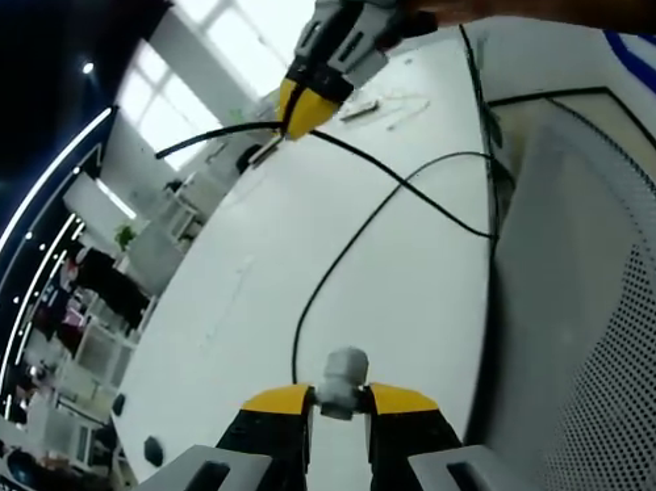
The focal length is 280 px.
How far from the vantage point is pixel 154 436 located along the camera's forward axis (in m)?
0.482

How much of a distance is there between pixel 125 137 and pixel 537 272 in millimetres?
4876

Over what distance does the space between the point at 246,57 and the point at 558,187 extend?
2753 mm

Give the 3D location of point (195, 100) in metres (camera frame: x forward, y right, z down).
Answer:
(2.601, -1.519, -1.671)

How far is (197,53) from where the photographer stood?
6.825 feet

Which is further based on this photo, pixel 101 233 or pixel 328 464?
pixel 101 233

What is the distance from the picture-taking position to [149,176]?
3.826 meters

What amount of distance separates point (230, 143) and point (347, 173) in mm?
1181

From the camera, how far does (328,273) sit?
50.3cm

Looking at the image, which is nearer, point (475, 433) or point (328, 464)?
point (475, 433)

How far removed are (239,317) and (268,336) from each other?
0.127 m

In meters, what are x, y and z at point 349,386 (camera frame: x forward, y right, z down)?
(0.105, 0.008, 0.059)

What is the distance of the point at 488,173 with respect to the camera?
433 millimetres

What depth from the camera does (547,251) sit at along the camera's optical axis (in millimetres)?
188

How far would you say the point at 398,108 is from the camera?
2.733 ft

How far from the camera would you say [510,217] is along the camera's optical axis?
26.1 cm

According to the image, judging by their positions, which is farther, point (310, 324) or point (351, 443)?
point (310, 324)

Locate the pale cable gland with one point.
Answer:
(345,374)
